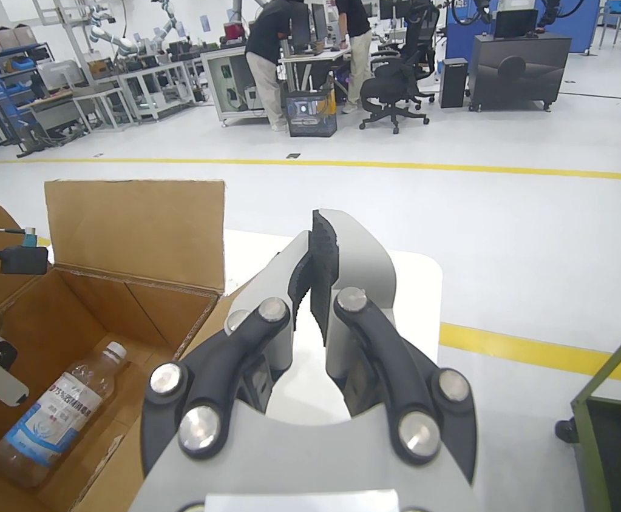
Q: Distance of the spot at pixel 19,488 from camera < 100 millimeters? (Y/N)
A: N
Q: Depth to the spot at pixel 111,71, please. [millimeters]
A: Close to 4199 millimeters.
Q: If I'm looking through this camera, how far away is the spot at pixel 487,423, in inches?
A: I'd say 33.1 inches.
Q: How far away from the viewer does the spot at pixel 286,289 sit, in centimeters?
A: About 10.2 centimeters from the camera.
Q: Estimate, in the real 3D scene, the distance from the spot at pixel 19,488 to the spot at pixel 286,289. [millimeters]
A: I'd say 457 millimeters.
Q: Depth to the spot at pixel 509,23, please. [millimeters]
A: The depth is 2495 millimeters.
